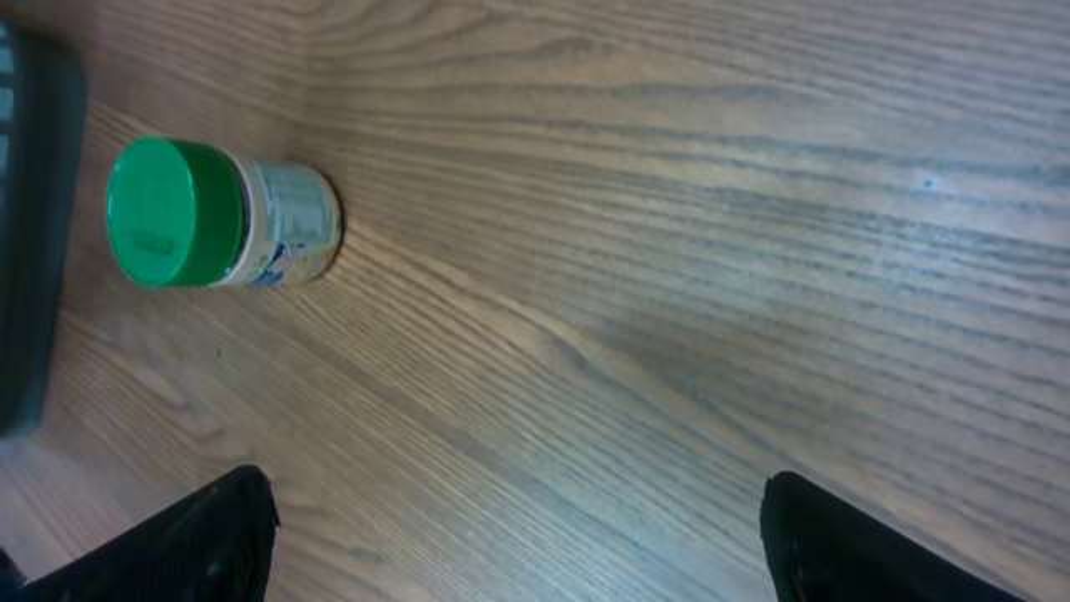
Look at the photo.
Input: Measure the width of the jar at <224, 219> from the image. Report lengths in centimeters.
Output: That'd be about 5.9 cm.
